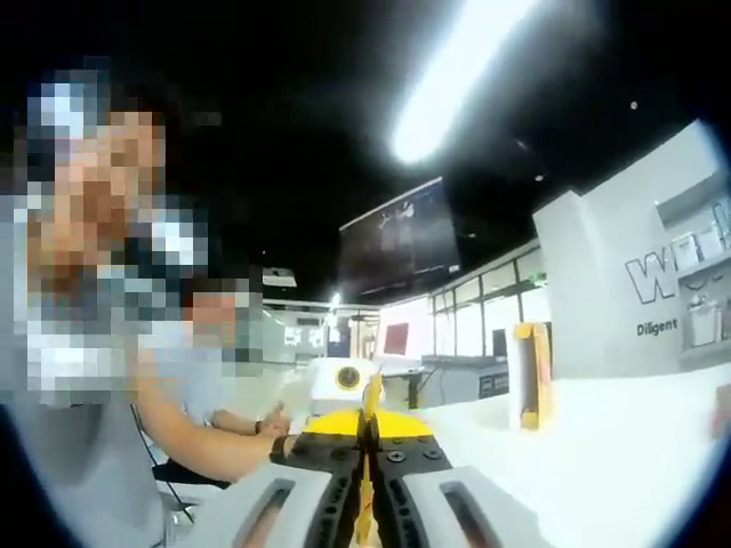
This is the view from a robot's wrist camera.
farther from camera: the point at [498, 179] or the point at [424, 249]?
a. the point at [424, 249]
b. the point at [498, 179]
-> b
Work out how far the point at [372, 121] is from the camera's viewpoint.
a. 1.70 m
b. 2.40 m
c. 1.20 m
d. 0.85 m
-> a
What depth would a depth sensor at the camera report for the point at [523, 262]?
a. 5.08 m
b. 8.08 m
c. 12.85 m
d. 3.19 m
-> d
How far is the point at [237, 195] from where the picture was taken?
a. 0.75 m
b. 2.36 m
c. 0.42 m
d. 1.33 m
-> b
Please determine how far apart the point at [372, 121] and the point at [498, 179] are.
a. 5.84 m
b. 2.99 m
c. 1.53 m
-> c
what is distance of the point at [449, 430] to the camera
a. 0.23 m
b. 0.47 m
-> b
